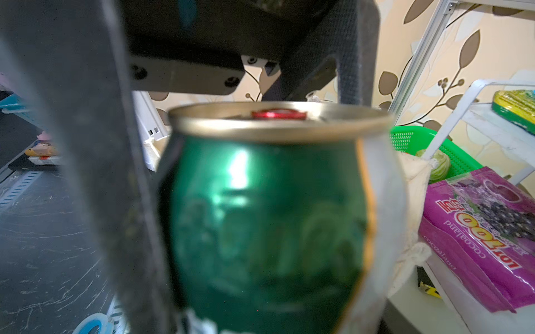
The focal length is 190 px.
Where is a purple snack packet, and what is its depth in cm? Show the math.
Position in the image: (478, 221)
Edge pixels: (476, 170), (476, 298)
Size in the image = 298 - 170 = 128 px
Physical size ~ 16.2 cm
Depth = focal length * physical size / size in the image = 190 * 16.2 / 128 = 24.0 cm
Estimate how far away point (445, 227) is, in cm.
23.0
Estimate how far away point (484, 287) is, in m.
0.21
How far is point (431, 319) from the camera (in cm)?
34.2
